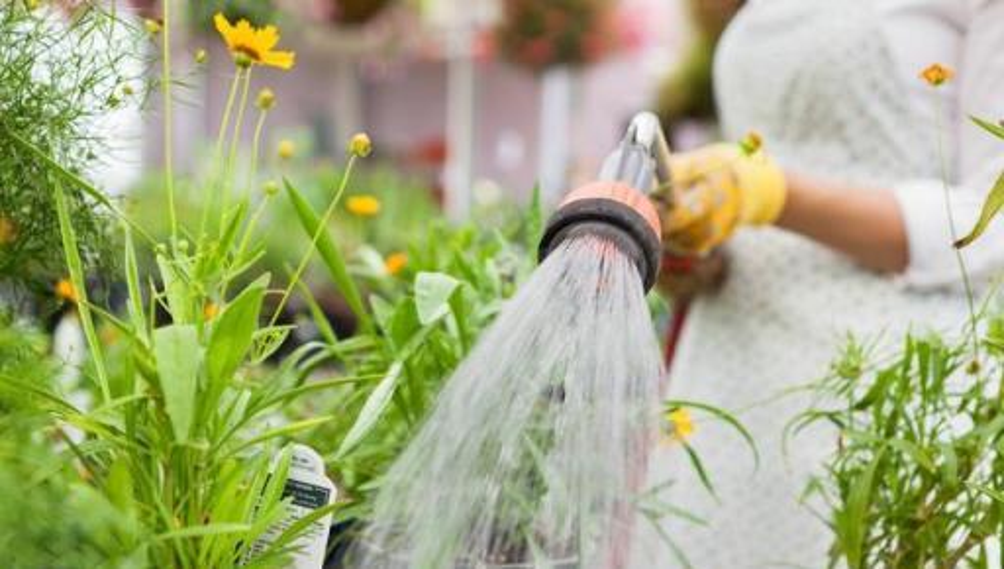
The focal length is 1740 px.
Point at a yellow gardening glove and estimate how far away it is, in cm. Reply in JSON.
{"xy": [720, 197], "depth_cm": 127.7}
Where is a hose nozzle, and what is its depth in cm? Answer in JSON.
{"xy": [620, 201], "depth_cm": 90.2}
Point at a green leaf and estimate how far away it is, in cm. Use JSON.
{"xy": [330, 256], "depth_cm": 98.2}
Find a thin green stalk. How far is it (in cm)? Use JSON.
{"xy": [953, 232], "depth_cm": 108.7}
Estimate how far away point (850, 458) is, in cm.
101.0
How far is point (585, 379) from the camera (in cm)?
86.0
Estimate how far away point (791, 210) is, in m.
1.34
